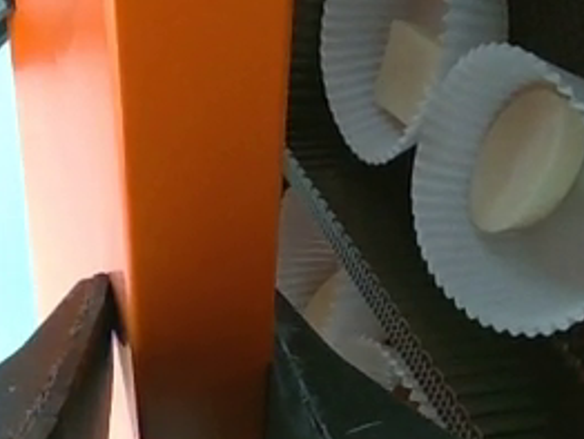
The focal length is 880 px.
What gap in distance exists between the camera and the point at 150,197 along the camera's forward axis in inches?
3.73

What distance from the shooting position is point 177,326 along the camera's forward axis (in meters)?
0.11

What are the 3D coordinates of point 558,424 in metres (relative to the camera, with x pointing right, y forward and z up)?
(0.071, 0.243, -0.054)

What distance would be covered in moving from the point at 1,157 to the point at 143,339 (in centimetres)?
73.1

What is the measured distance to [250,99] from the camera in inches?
3.67

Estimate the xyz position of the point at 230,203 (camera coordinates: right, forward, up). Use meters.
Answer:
(-0.008, 0.099, 0.003)

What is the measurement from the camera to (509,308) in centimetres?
23.4

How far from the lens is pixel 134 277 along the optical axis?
3.94 inches

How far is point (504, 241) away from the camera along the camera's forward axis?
0.24 m

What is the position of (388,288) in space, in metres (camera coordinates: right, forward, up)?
(0.031, 0.292, -0.021)

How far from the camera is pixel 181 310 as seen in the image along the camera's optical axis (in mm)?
105

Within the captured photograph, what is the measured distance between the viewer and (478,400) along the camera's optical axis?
251mm

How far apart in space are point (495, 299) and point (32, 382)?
0.17 m

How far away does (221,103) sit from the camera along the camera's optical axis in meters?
0.09

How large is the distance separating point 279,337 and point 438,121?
158 mm
